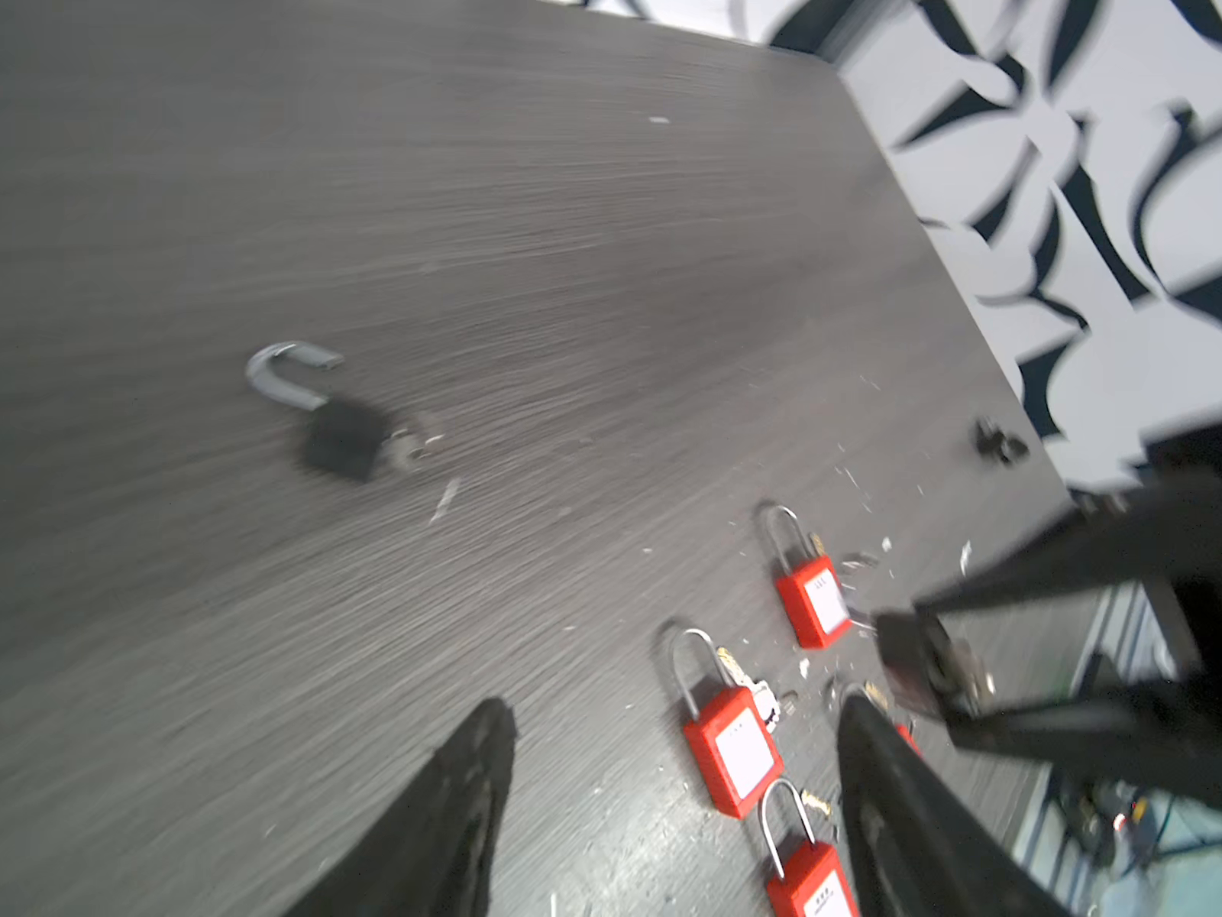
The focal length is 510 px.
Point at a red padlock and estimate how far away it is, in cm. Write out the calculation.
Pixel: (729, 740)
Edges: (686, 736), (755, 705)
Apparent size = sqrt((755 - 686)^2 + (736 - 705)^2) = 76 px
Actual size: about 4.1 cm
Distance = focal length * actual size / apparent size = 510 * 4.1 / 76 = 27.5 cm
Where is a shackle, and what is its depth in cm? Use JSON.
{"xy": [785, 781], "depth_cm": 29.7}
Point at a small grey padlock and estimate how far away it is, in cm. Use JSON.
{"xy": [353, 431], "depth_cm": 22.9}
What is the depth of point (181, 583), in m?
0.193
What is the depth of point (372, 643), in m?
0.218
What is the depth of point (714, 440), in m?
0.359
